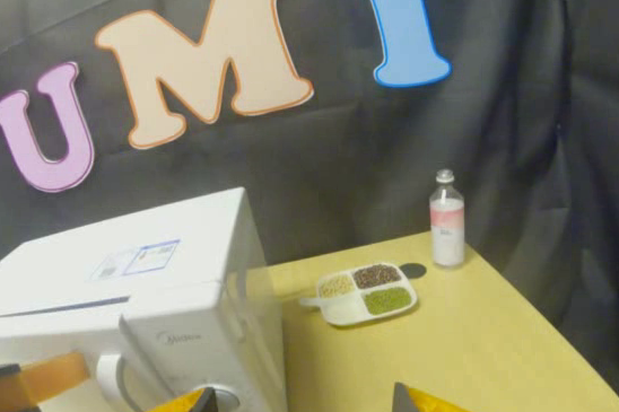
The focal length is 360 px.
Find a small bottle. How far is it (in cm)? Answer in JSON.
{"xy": [449, 220], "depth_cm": 54.3}
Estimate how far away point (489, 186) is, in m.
0.677
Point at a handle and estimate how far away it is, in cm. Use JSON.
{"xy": [110, 384], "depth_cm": 23.6}
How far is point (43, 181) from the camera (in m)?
0.640
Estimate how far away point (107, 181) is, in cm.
64.8
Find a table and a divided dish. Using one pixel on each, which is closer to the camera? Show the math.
Table: pixel (480, 360), depth ~ 39.5 cm
Divided dish: pixel (365, 294), depth ~ 57.8 cm
Depths: 39.5 < 57.8
Answer: table
